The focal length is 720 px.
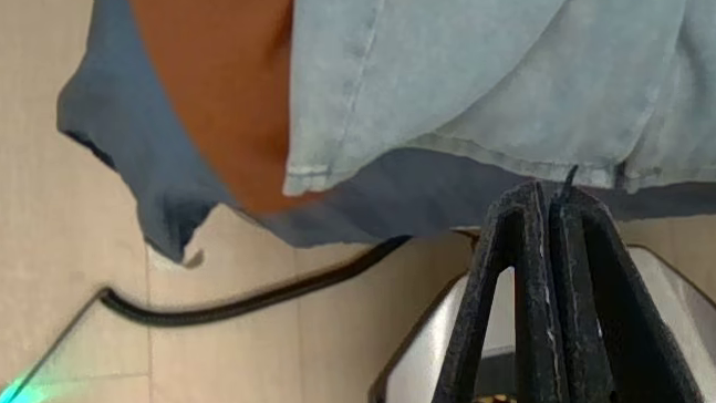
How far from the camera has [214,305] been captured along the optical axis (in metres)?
1.12

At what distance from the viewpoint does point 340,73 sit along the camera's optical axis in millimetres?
455

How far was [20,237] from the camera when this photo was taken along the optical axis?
1.14 metres

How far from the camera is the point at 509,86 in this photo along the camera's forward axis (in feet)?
1.61

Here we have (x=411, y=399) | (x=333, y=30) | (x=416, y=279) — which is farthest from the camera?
(x=416, y=279)

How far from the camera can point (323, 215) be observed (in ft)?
2.11

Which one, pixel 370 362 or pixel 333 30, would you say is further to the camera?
pixel 370 362

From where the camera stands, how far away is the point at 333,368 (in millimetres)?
1100

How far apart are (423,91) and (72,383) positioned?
2.742ft

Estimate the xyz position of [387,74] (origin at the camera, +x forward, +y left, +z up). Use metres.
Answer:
(0.465, -0.021, 0.080)

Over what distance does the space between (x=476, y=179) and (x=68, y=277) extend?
773 mm

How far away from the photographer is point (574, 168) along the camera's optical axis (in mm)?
519

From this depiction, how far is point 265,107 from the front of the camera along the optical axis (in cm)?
49.9

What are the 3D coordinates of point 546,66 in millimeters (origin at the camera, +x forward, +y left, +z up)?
(487, -130, 93)

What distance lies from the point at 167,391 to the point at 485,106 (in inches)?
30.34

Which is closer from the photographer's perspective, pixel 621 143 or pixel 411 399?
pixel 621 143

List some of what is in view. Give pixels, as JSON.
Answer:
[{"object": "black cable", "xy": [238, 307]}]

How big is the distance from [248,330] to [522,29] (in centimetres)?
75.6
